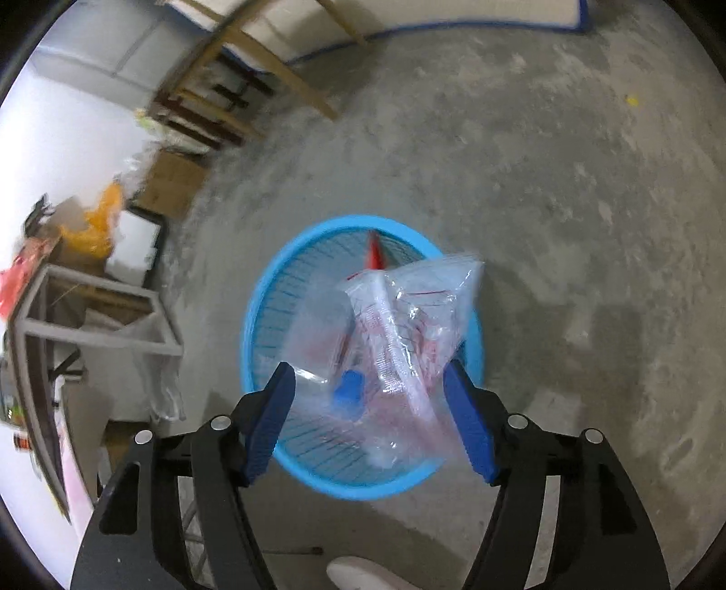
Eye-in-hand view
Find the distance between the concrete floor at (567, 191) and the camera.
33.7 cm
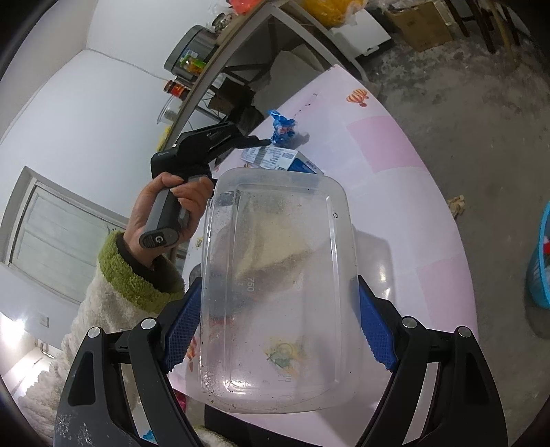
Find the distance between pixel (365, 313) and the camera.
9.4 cm
